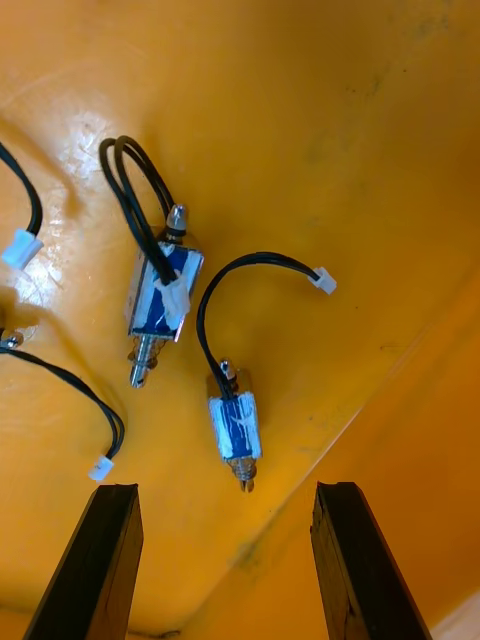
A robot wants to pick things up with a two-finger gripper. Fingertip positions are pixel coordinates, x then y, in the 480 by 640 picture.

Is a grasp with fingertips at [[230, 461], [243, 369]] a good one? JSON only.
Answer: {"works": false, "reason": "too_narrow"}

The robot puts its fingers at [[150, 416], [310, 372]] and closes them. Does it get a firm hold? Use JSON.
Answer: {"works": true}

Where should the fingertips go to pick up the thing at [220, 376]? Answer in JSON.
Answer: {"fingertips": [[187, 436], [287, 415]]}

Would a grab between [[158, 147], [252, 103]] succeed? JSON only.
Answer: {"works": false, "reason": "misses"}

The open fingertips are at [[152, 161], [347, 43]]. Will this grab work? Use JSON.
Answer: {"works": false, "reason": "finger_hits_object"}

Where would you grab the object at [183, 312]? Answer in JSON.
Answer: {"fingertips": [[99, 235], [201, 182]]}

